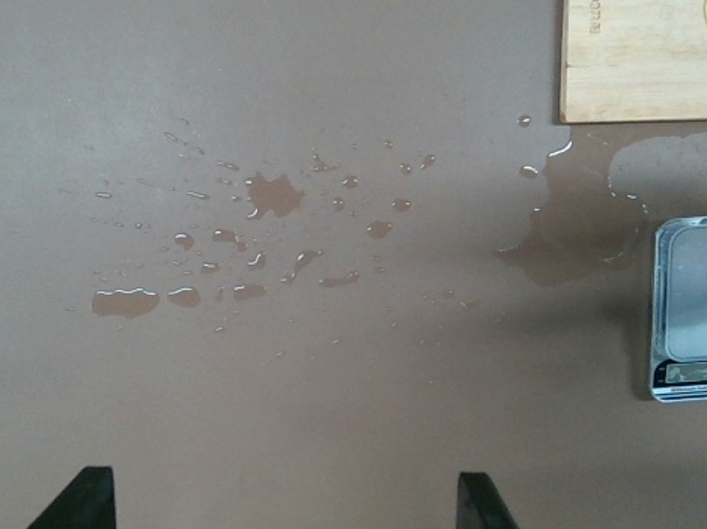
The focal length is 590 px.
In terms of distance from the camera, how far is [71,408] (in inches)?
24.69

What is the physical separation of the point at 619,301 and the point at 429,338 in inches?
8.36

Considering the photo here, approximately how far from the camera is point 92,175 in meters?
0.590

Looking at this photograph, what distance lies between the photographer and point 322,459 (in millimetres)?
657

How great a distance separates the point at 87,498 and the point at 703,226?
2.123ft

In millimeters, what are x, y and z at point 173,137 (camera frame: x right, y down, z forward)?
(-184, -130, 590)

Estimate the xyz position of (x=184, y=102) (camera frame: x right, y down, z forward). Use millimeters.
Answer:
(-171, -163, 586)

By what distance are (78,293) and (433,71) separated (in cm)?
43.8

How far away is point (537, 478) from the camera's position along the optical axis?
2.230ft

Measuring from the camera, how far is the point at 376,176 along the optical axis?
612 mm

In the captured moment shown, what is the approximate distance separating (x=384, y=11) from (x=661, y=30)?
27.5 cm

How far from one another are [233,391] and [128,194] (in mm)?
240

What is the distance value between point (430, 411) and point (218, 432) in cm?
24.0

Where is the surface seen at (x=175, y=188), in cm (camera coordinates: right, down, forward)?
(-18.5, -7.9, 59.9)

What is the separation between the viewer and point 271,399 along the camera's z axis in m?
0.642

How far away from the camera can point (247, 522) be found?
663mm

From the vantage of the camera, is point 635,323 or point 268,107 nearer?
point 268,107

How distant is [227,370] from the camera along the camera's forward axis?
2.078 feet

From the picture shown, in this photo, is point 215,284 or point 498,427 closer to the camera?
point 215,284

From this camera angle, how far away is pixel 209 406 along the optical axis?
0.638 metres

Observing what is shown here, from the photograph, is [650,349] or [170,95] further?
[650,349]
